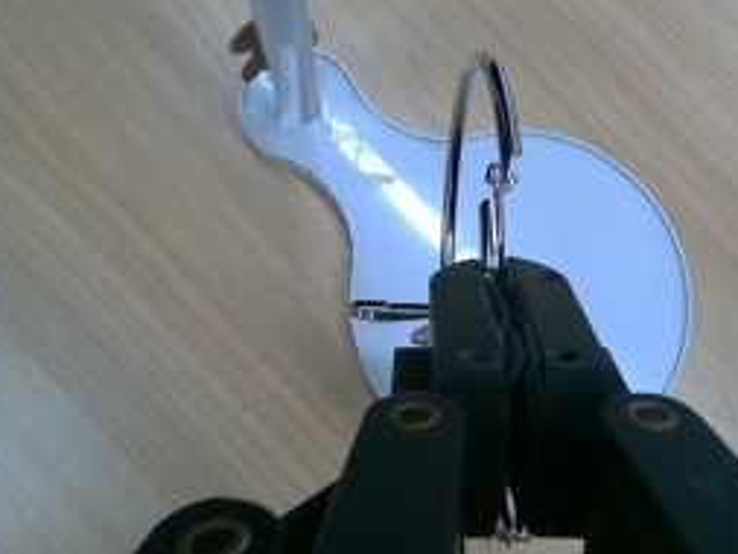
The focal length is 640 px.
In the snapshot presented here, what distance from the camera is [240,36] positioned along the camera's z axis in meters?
0.26

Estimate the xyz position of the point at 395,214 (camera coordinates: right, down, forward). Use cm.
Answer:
(1.4, -3.0, 30.6)

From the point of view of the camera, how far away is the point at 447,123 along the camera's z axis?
32.6 cm

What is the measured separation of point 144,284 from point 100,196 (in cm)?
4.8

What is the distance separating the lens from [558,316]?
0.304ft

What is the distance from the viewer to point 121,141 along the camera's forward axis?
0.33 meters

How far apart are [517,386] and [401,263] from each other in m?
0.22

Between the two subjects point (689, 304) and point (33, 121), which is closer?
point (689, 304)

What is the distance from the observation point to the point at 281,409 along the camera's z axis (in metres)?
0.31

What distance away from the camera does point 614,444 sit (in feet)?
0.22

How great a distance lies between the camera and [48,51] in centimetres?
33.1

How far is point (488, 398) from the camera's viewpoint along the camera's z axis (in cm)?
8.0

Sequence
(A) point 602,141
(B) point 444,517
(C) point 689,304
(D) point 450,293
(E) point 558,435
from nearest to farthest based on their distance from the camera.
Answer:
(B) point 444,517
(E) point 558,435
(D) point 450,293
(C) point 689,304
(A) point 602,141

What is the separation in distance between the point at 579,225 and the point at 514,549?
6.32 inches

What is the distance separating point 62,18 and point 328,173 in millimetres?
156

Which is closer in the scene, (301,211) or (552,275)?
(552,275)

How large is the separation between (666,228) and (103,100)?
0.944ft

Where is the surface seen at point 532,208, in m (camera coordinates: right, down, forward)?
(0.082, -0.034, 0.309)

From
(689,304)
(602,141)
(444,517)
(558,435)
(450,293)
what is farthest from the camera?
(602,141)

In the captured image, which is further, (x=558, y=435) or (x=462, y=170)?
(x=462, y=170)

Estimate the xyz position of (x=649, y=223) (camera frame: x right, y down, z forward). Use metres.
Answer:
(0.142, -0.027, 0.307)

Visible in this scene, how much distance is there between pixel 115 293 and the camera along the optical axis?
31.5 cm

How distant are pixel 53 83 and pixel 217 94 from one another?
0.257ft
